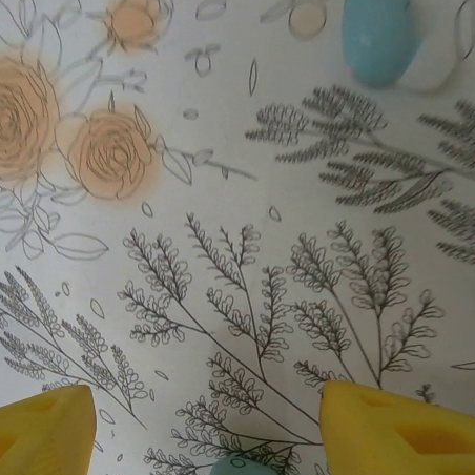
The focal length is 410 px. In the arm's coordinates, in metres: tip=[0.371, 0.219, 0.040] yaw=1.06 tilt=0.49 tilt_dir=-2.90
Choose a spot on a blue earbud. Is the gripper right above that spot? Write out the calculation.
Blue earbud: at (380, 44)
Spot straight below the gripper: (237, 363)
Offset right in the picture ≈ 0.036 m
Offset up in the picture ≈ 0.077 m
Picture right, in the arm's axes = (cos(yaw), sin(yaw)) = (cos(1.06), sin(1.06)) = (0.489, 0.872)
Picture up, in the arm's axes = (-sin(yaw), cos(yaw)) = (-0.872, 0.489)
Move = offset right × picture right + offset up × picture up = 0.036 × (0.489, 0.872) + 0.077 × (-0.872, 0.489) = (-0.050, 0.069) m
New position = tip + move = (0.371, 0.219) + (-0.050, 0.069) = (0.321, 0.288) m
Length of the move = √((-0.050)² + 0.069²) = 0.085 m
Lined up (within 0.02 m)? 0.085 ≥ 0.02, so no
